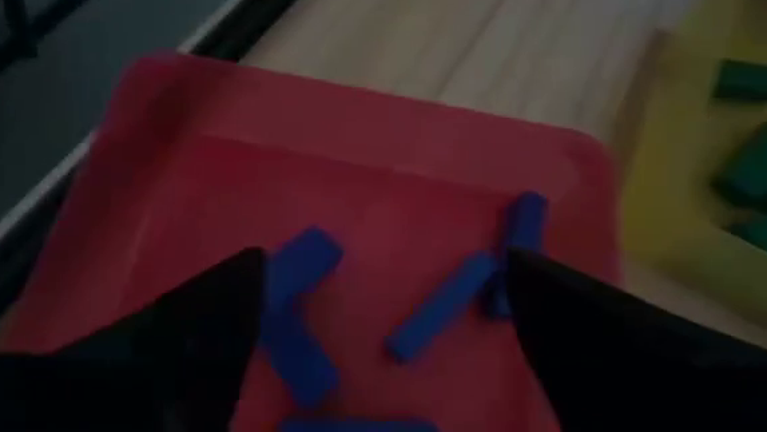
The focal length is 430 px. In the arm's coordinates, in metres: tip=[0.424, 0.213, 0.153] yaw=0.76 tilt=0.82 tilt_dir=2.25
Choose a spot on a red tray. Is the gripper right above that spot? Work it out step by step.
Red tray: at (246, 153)
Where the gripper would land: (347, 346)
Gap right in the picture ≈ -0.065 m
Gap up in the picture ≈ 0.116 m
Picture right, in the arm's axes = (cos(yaw), sin(yaw)) = (cos(0.76), sin(0.76)) = (0.725, 0.689)
Picture up, in the arm's axes = (-sin(yaw), cos(yaw)) = (-0.689, 0.725)
Move = gap right * picture right + gap up * picture up = -0.065 * (0.725, 0.689) + 0.116 * (-0.689, 0.725) = (-0.127, 0.039) m
New position = tip + move = (0.424, 0.213) + (-0.127, 0.039) = (0.297, 0.252) m
Length of the move = sqrt((-0.127)^2 + 0.039^2) = 0.133 m
Lined up (within 0.02 m)? 0.133 >= 0.02, so no
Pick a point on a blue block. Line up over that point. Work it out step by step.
Blue block: at (448, 302)
Where the gripper would land: (347, 346)
Gap right in the picture ≈ 0.051 m
Gap up in the picture ≈ 0.019 m
Picture right, in the arm's axes = (cos(yaw), sin(yaw)) = (cos(0.76), sin(0.76)) = (0.725, 0.689)
Picture up, in the arm's axes = (-sin(yaw), cos(yaw)) = (-0.689, 0.725)
Move = gap right * picture right + gap up * picture up = 0.051 * (0.725, 0.689) + 0.019 * (-0.689, 0.725) = (0.024, 0.049) m
New position = tip + move = (0.424, 0.213) + (0.024, 0.049) = (0.448, 0.262) m
Length of the move = sqrt(0.024^2 + 0.049^2) = 0.055 m
Lined up to begin with (within 0.02 m)? 0.055 >= 0.02, so no
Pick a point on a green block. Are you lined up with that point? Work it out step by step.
Green block: at (744, 79)
Where the gripper would land: (347, 346)
Gap right in the picture ≈ 0.290 m
Gap up in the picture ≈ 0.185 m
Picture right, in the arm's axes = (cos(yaw), sin(yaw)) = (cos(0.76), sin(0.76)) = (0.725, 0.689)
Picture up, in the arm's axes = (-sin(yaw), cos(yaw)) = (-0.689, 0.725)
Move = gap right * picture right + gap up * picture up = 0.290 * (0.725, 0.689) + 0.185 * (-0.689, 0.725) = (0.083, 0.334) m
New position = tip + move = (0.424, 0.213) + (0.083, 0.334) = (0.507, 0.547) m
Length of the move = sqrt(0.083^2 + 0.334^2) = 0.344 m
Lined up (within 0.02 m)? 0.344 >= 0.02, so no
